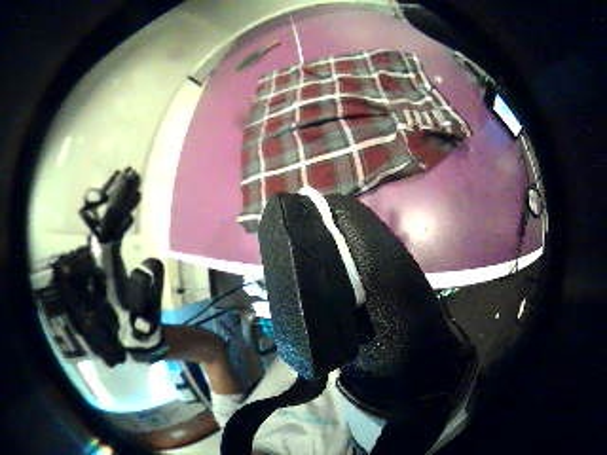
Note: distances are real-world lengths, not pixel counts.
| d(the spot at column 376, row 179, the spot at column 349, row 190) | 3.7 cm. |
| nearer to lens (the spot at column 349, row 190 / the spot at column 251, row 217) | The spot at column 349, row 190. |
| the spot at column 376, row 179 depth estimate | 16.0 cm. |
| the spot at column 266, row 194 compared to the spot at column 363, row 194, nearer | The spot at column 363, row 194. |
